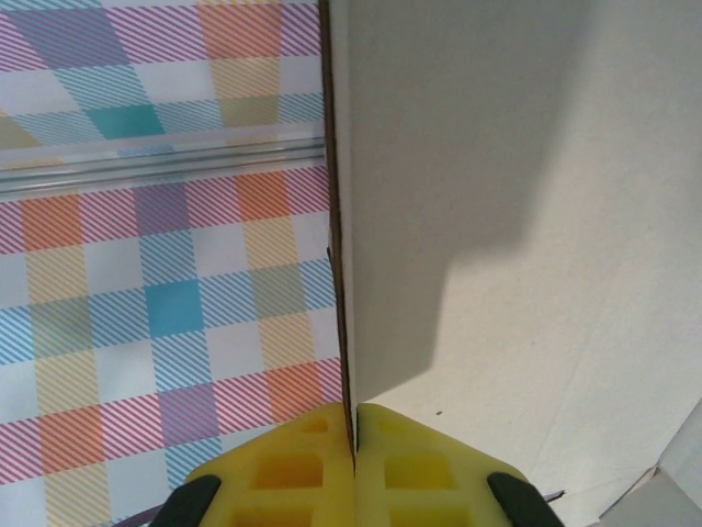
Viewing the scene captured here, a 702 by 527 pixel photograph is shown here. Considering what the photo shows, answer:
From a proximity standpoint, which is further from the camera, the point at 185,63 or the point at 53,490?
the point at 53,490

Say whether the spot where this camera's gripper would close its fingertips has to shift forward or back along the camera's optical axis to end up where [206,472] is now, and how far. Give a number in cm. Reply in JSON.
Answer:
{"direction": "back", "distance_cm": 2.6}

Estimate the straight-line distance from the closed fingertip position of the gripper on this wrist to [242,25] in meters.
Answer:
0.498

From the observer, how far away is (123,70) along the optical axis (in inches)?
20.12

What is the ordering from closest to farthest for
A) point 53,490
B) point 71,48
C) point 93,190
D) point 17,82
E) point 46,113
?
point 71,48 < point 17,82 < point 46,113 < point 53,490 < point 93,190

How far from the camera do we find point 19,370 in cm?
66.4

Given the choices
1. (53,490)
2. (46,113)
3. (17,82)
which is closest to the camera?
(17,82)

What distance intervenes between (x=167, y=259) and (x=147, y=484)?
1.172 ft

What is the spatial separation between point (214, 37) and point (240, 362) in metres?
0.484

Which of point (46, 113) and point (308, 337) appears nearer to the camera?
point (46, 113)

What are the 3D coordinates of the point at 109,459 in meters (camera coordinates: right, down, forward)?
(-0.367, 0.301, 0.662)

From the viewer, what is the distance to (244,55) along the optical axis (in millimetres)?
522

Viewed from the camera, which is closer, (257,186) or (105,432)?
(105,432)

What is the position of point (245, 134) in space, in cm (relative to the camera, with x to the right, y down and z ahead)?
(-16.9, -21.9, 72.1)

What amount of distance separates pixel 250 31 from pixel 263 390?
530 millimetres

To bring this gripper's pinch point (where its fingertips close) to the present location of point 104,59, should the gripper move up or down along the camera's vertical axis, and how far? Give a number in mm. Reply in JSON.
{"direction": "up", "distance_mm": 269}

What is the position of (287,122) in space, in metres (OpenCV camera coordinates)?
(-0.095, -0.233, 0.703)

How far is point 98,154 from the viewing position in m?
0.690

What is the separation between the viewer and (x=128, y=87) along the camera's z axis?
1.781ft

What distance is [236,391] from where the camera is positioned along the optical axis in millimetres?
713

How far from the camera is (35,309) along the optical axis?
0.683 metres

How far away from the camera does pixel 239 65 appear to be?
0.539m

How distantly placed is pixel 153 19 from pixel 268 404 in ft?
1.851

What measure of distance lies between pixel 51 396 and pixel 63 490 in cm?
14.0

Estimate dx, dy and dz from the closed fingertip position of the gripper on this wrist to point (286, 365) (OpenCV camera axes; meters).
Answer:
(-0.102, 0.135, 0.642)

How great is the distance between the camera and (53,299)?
69.0 cm

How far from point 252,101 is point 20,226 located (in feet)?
1.448
